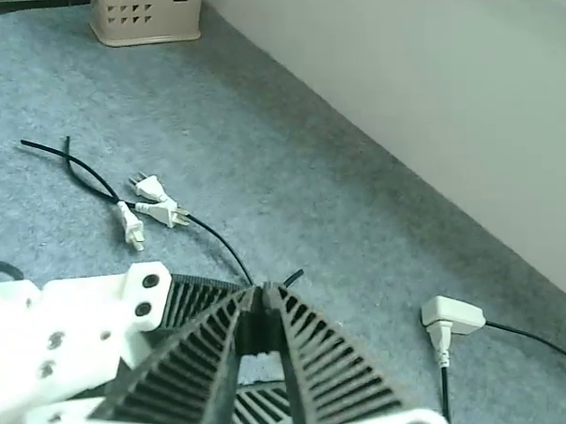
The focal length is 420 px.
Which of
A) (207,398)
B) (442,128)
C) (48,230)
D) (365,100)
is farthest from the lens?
(365,100)

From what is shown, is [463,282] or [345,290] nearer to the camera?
[345,290]

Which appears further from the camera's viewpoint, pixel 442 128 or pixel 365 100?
pixel 365 100

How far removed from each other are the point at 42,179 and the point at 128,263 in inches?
4.24

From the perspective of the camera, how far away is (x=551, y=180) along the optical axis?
429mm

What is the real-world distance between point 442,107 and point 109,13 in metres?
0.384

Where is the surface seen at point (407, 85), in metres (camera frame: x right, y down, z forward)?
(0.148, -0.149, 0.497)

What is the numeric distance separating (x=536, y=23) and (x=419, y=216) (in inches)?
7.94

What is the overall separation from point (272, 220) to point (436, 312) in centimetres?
16.2

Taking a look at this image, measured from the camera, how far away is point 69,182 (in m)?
0.365

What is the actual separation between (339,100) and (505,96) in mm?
214

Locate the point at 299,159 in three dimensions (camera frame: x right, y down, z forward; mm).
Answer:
(18, -54, 437)

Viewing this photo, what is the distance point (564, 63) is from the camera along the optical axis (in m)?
0.370

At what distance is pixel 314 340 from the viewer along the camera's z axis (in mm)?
96

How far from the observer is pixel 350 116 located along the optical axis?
57.1cm

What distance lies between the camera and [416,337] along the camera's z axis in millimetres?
350

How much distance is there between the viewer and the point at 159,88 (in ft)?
1.481

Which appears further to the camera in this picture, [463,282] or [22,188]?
[463,282]

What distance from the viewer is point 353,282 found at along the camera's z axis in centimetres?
36.7

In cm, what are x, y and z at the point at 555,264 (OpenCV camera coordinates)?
(29.8, 5.7, 45.6)

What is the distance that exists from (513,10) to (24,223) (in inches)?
17.99

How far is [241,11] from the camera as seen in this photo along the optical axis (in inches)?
23.44

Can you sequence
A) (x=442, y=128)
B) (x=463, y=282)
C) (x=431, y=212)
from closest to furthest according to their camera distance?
(x=463, y=282), (x=431, y=212), (x=442, y=128)
